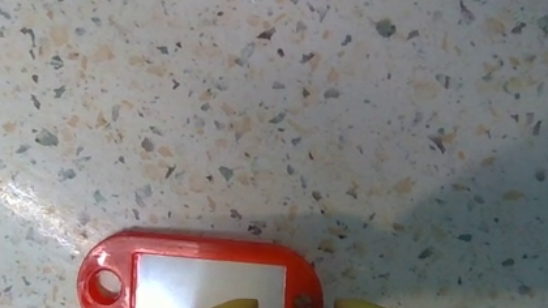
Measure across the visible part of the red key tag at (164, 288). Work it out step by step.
Real size ≈ 4.8 cm
Endpoints: (79, 279), (321, 306)
Apparent size = sqrt((321 - 79)^2 + (306 - 279)^2) = 244 px
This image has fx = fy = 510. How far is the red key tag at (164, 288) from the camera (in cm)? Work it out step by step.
Distance = focal length * real size / apparent size = 510 * 4.8 / 244 = 10.0 cm
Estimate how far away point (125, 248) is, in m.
0.100
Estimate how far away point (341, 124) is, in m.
0.099
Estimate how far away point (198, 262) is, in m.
0.100
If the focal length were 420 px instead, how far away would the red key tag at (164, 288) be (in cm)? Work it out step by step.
Distance = focal length * real size / apparent size = 420 * 4.8 / 244 = 8.3 cm
